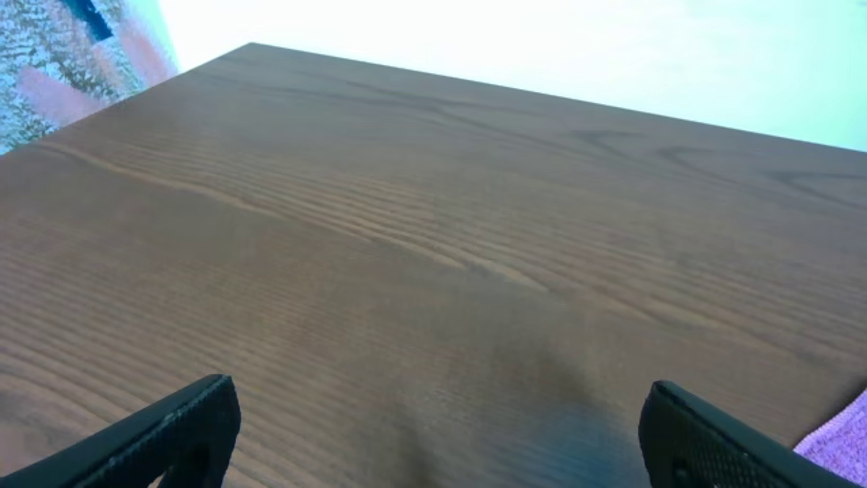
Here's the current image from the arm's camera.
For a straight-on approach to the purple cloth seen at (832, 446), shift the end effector 21.4 centimetres right and 12.9 centimetres down.
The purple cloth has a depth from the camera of 23.5 centimetres.
